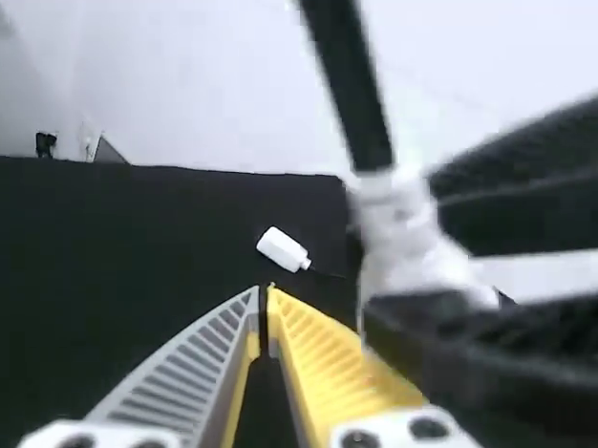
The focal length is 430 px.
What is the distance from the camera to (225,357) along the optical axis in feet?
0.329

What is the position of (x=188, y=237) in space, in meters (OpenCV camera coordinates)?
(-0.112, 0.014, 0.437)

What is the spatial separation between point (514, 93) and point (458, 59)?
10.3 cm

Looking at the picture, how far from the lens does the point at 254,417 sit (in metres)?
0.282

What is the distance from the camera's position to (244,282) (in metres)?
0.409

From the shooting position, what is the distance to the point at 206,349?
102 millimetres

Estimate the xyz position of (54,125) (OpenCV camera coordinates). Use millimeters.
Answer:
(-821, -331, 1445)

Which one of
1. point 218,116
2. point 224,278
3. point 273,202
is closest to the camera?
point 224,278

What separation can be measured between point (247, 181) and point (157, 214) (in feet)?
0.675

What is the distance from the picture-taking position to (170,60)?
1048 mm

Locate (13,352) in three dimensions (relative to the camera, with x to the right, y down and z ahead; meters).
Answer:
(-0.166, 0.075, 0.251)

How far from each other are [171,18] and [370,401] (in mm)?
1123

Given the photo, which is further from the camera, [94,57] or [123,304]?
[94,57]

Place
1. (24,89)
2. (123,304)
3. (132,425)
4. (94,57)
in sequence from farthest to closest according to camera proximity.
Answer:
1. (24,89)
2. (94,57)
3. (123,304)
4. (132,425)

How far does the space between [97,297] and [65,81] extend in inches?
52.11

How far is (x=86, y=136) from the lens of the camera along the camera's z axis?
130.1cm

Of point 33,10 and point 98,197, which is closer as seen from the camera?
point 98,197

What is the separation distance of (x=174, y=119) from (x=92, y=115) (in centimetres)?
36.5

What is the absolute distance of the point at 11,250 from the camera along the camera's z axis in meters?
0.319

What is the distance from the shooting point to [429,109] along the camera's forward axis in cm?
72.4

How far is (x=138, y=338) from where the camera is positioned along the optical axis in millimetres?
297

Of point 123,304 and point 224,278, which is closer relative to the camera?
point 123,304
